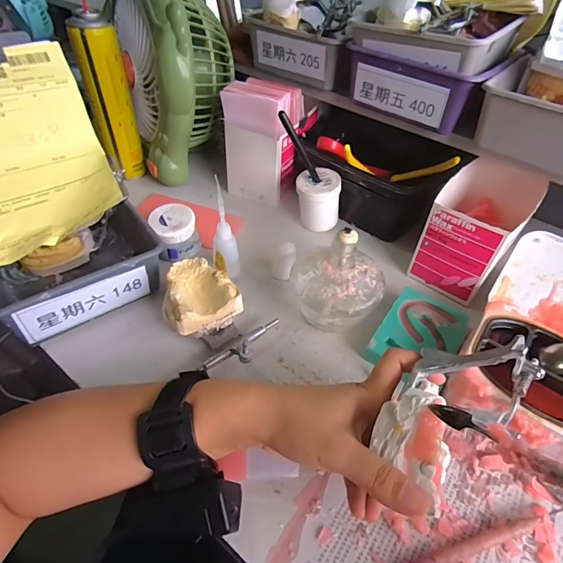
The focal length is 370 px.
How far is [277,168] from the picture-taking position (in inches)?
20.00

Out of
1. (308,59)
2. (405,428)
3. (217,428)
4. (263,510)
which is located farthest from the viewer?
(308,59)

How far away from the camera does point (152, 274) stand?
396 mm

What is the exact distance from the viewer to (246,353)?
1.089ft

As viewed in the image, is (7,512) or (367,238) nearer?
(7,512)

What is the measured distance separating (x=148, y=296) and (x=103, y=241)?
0.324ft

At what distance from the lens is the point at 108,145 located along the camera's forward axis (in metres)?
0.556

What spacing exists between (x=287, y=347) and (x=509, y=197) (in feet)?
1.197

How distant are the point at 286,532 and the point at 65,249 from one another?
35.8 centimetres

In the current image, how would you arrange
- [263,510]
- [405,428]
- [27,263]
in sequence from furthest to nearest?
[27,263], [263,510], [405,428]

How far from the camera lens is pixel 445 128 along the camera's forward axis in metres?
0.418

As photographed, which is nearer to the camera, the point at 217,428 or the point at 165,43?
the point at 217,428

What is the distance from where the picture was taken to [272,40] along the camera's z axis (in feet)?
1.686

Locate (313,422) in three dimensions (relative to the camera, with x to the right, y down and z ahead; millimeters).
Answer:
(20, 86, 227)

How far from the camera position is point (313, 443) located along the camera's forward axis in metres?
0.221

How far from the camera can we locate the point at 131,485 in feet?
0.862

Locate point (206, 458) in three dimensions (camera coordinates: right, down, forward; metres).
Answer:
(-0.051, 0.120, 0.258)

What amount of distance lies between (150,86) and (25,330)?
369 mm

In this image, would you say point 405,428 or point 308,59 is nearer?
point 405,428

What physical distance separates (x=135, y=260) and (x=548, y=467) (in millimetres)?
343

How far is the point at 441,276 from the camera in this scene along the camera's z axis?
0.423m

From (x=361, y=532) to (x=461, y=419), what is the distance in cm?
13.2

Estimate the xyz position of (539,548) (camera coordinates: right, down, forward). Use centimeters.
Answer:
(18.5, 19.1, 26.2)
